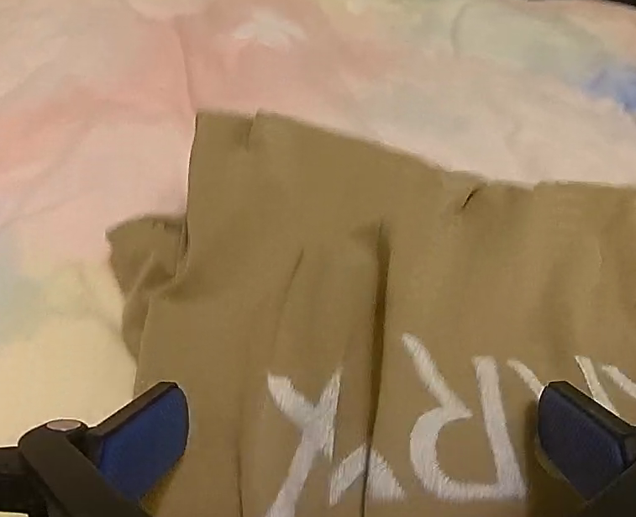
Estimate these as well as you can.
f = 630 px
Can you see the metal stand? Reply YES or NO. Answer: NO.
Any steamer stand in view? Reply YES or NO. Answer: NO.
Quick one: depth of the khaki garment located at (443, 294) in centimetres? Answer: 19.2 centimetres.
